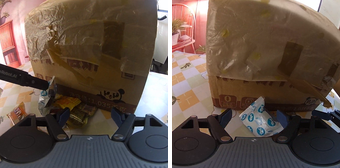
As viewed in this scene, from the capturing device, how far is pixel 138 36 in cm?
9.5

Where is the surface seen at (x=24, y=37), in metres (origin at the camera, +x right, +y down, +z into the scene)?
(-0.587, -0.446, 0.722)

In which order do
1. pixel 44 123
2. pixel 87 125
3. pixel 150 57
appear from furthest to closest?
pixel 87 125 → pixel 150 57 → pixel 44 123

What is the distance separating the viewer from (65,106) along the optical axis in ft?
0.639

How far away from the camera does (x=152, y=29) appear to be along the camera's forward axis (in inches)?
3.23

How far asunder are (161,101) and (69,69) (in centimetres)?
24.4

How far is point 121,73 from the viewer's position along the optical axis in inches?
5.31

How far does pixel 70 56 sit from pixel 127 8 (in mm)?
118

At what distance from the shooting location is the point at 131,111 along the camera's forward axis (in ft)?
0.530

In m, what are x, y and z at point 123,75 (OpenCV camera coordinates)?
(0.059, -0.014, 0.135)

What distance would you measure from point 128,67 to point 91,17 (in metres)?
0.087

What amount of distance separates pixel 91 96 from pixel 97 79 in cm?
4.3

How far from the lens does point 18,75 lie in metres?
0.107

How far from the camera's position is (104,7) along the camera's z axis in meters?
0.093

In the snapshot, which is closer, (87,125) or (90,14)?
(90,14)

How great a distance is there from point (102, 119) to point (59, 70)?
0.132m

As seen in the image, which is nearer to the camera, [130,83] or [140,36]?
[140,36]

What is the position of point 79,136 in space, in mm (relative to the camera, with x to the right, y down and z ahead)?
(-3, 34, 56)

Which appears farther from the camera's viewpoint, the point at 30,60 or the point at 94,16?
the point at 30,60

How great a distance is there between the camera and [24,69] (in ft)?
1.440

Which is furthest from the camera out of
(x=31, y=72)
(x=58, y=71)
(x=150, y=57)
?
(x=31, y=72)

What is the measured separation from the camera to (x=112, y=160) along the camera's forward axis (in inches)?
1.39

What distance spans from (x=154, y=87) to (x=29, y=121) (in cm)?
32.4
